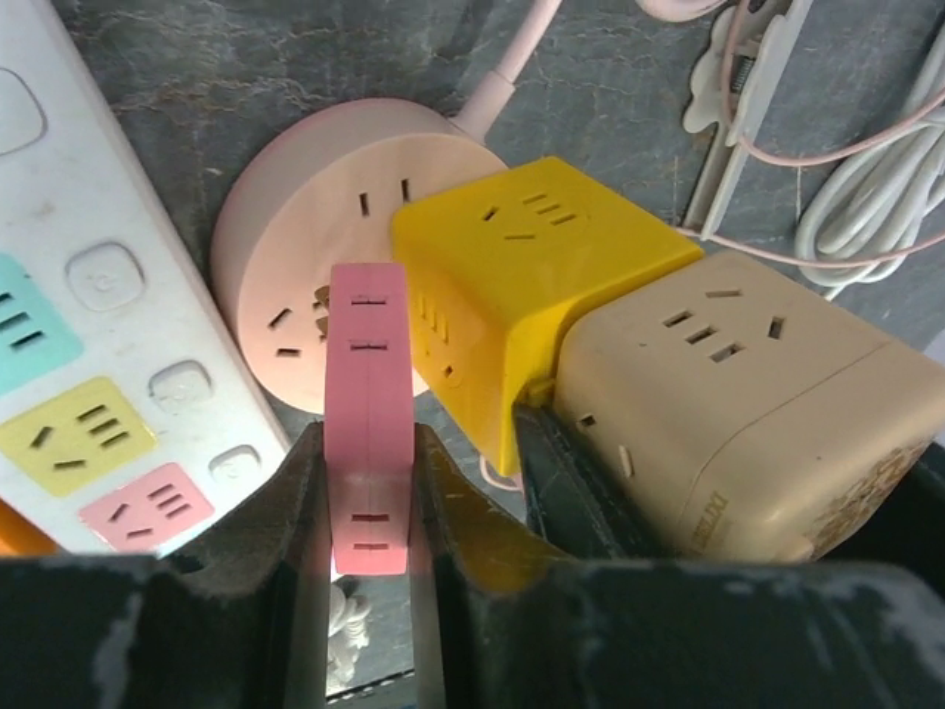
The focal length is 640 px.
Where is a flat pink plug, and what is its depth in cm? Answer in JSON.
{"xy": [369, 399], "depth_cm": 12.8}
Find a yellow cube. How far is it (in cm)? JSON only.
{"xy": [526, 251], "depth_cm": 15.5}
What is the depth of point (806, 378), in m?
0.12
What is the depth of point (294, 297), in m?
0.18
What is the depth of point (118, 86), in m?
0.15
